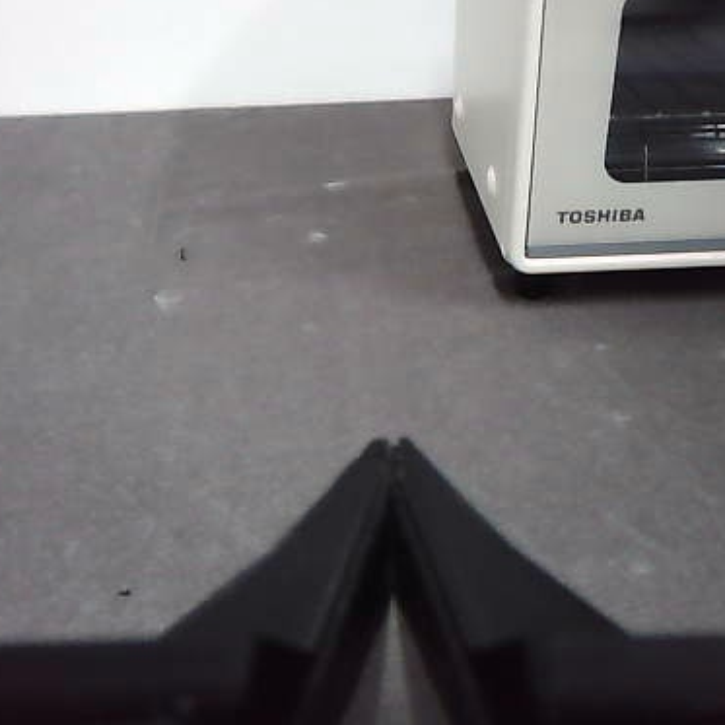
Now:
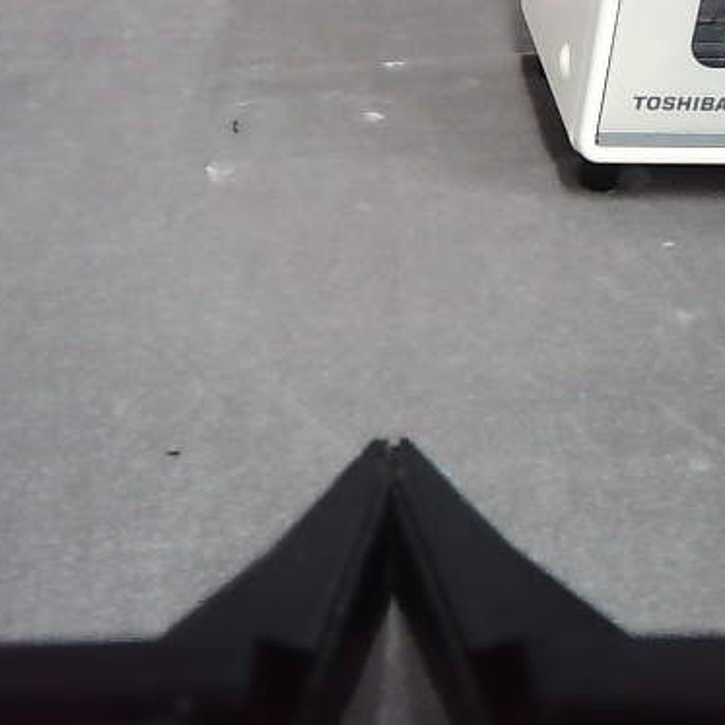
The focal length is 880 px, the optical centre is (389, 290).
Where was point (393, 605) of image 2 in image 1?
on the gripper
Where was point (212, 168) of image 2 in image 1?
[161, 297]
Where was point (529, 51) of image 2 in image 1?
[462, 168]
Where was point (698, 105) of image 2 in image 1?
[617, 217]
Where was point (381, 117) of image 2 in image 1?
[324, 237]
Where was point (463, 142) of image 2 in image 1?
[403, 258]
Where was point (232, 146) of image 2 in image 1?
[180, 274]
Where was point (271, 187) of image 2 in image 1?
[218, 313]
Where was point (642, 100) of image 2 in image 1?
[565, 214]
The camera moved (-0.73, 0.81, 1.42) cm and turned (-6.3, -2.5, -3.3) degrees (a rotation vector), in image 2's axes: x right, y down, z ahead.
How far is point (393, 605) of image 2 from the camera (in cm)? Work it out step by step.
In image 1: it moves with the camera, so can't triangulate
Depth by eye ≈ 11.4 cm
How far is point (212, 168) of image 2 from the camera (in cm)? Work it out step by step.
In image 1: (161, 297)
Lens distortion: small
Corrected for the turn = (161, 297) rotated by (6.3, 2.5, 3.3) degrees = (203, 188)
Parallax in y = 188 - 168 = 20 px
Pixels from centre = 188 - 290 = -102 px
Depth = (focal length * move down - pixels from centre * move ahead) / parallax = (880 * 0.81 - (-102) * 1.42) / 20 = (712.8 - (-144.84)) / 20 = 857.64 / 20 = 42.9 cm
